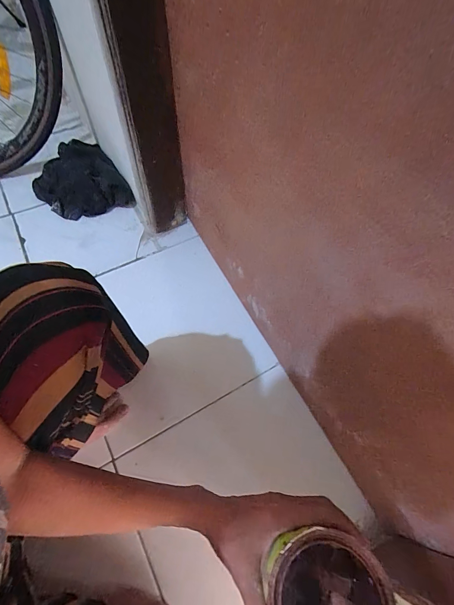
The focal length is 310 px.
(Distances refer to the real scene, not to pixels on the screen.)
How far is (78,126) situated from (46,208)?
0.346 meters

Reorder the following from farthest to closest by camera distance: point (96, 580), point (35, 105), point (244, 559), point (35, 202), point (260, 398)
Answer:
point (35, 202) → point (35, 105) → point (260, 398) → point (96, 580) → point (244, 559)

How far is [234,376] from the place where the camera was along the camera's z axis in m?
0.642

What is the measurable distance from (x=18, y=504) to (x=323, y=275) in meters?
0.429

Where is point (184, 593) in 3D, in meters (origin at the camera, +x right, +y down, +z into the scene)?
(-0.069, 0.477, 0.502)

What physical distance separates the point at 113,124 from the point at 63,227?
309 millimetres

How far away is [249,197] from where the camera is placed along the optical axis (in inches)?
20.98

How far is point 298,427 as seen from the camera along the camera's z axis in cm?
60.8

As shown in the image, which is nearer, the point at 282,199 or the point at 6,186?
the point at 282,199

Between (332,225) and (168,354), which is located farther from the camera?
(168,354)

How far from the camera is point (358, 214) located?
32.8 cm

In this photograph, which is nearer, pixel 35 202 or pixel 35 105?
pixel 35 105

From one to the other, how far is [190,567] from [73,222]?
83.0cm

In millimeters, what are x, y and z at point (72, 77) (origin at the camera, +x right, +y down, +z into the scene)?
(-427, -620, 845)

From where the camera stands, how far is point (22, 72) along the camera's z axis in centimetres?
75.0

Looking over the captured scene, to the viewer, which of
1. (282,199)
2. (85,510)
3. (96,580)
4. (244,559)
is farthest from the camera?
(96,580)

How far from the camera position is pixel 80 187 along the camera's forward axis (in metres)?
0.870

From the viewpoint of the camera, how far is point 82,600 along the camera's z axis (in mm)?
444

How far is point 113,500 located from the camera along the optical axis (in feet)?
1.042

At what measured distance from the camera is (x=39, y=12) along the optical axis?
0.678 metres

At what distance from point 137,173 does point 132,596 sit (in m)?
0.774

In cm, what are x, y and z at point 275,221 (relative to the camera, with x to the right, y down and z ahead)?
(7.6, -12.6, 47.7)

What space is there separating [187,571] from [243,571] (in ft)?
1.074
